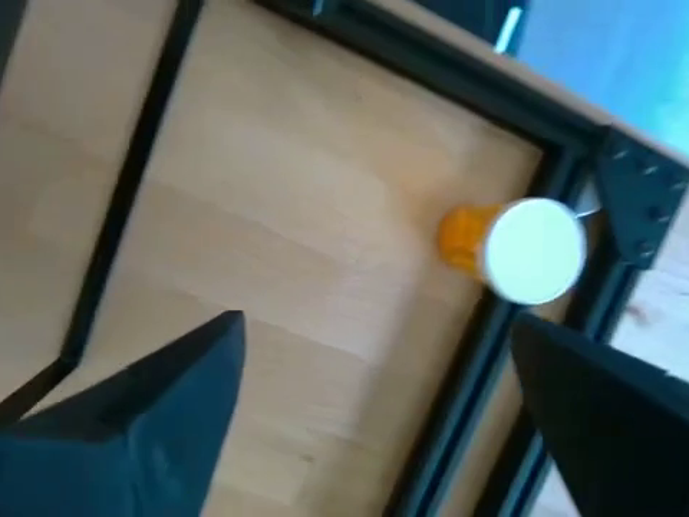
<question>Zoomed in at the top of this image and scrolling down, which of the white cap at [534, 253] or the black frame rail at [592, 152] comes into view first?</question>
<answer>The black frame rail.</answer>
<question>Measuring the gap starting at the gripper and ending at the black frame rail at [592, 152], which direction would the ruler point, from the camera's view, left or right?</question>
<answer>Right.</answer>
